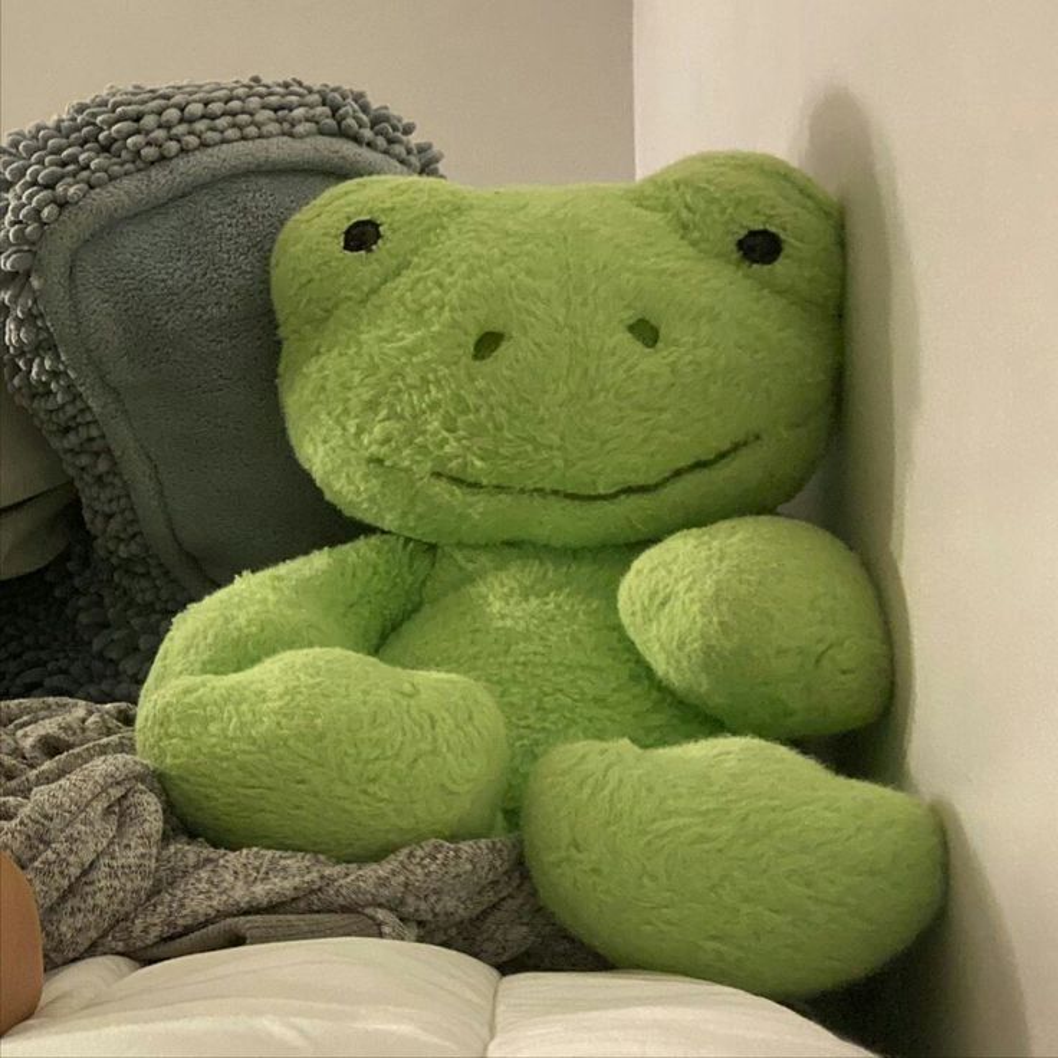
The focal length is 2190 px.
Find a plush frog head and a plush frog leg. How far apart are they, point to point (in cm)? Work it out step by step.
Plush frog head: pixel (562, 348), depth ~ 71.3 cm
Plush frog leg: pixel (729, 863), depth ~ 60.7 cm
Gap in the image plane ~ 15.8 cm
Depth gap = 71.3 - 60.7 = 10.6 cm
Total distance = sqrt(gap in the image plane**2 + depth gap**2) = sqrt(15.8**2 + 10.6**2) = 19.0 cm
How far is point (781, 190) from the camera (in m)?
0.729
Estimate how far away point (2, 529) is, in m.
0.844
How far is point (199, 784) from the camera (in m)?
0.654
